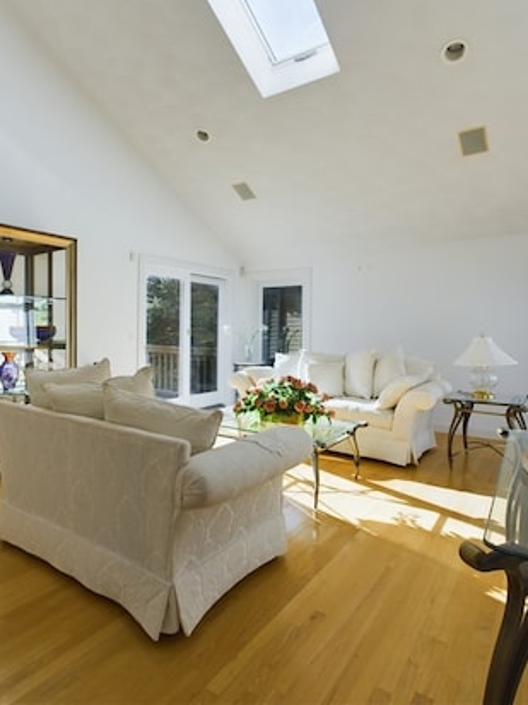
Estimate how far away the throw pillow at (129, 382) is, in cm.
261.5
